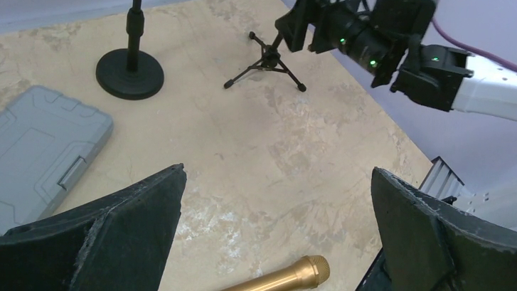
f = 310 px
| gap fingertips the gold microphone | 14.9 inches |
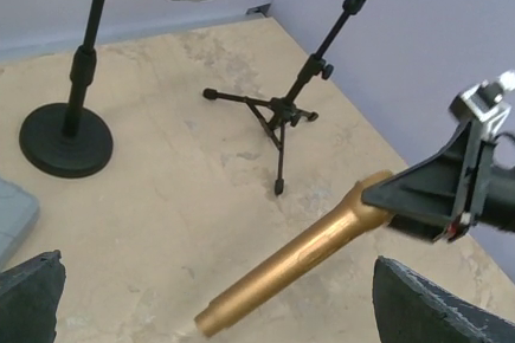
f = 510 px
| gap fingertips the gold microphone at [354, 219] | 13.4 inches |
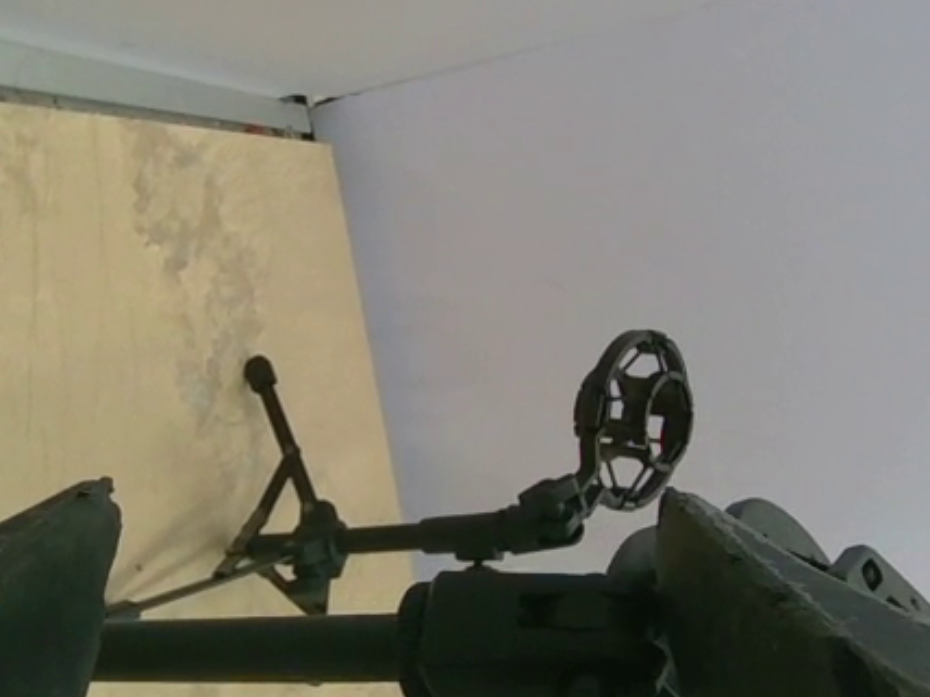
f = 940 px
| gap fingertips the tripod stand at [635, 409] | 13.5 inches |
